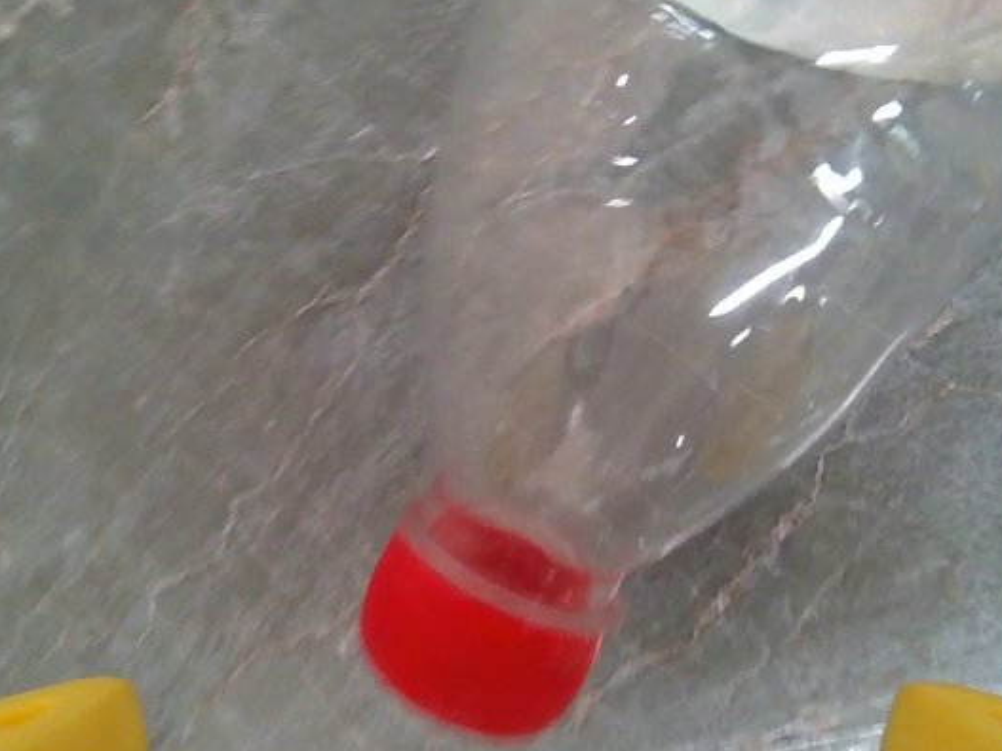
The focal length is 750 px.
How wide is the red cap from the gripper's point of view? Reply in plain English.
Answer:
The estimated width of the red cap is 3.0cm.
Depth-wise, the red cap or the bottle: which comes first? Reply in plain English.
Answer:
Comparing the red cap with the bottle, the nearer to the camera is the red cap.
